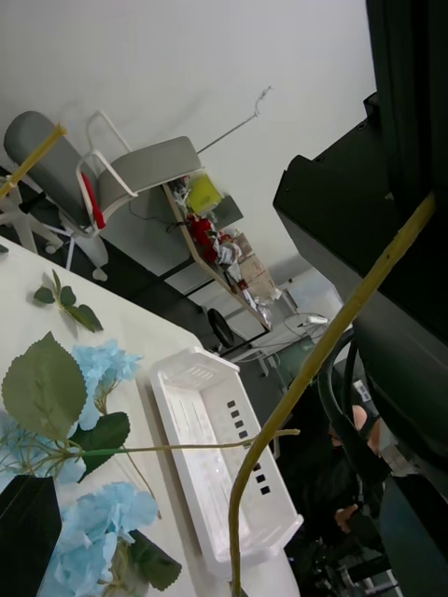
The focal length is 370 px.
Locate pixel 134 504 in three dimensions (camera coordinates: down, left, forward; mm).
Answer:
(225, 95, 397)

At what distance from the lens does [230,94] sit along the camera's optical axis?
2124mm

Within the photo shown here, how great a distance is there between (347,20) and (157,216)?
1669 millimetres

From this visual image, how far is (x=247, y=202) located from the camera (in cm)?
293.3

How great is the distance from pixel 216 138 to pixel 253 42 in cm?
56.3

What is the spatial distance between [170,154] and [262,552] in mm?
1577

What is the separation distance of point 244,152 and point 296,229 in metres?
2.590

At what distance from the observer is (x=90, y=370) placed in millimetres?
459

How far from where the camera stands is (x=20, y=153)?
4.389ft

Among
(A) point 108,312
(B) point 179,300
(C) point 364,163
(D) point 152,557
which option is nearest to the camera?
(C) point 364,163

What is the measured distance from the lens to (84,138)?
200.1cm

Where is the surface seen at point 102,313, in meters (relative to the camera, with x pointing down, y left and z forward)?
(0.029, 0.228, 0.699)

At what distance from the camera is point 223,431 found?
0.865 metres

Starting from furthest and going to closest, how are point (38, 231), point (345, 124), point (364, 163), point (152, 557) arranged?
point (345, 124) > point (38, 231) > point (152, 557) > point (364, 163)

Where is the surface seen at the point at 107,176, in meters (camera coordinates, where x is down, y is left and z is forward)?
(-0.602, 0.561, 1.794)

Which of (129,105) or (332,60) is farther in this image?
(332,60)

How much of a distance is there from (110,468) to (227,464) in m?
0.394

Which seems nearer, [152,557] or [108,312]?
[152,557]

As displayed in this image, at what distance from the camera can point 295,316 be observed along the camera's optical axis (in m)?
4.090

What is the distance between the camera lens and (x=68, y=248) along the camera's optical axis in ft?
7.098

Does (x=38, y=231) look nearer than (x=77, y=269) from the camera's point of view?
Yes

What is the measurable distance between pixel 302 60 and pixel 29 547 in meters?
2.565

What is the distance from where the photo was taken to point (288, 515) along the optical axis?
0.753 m
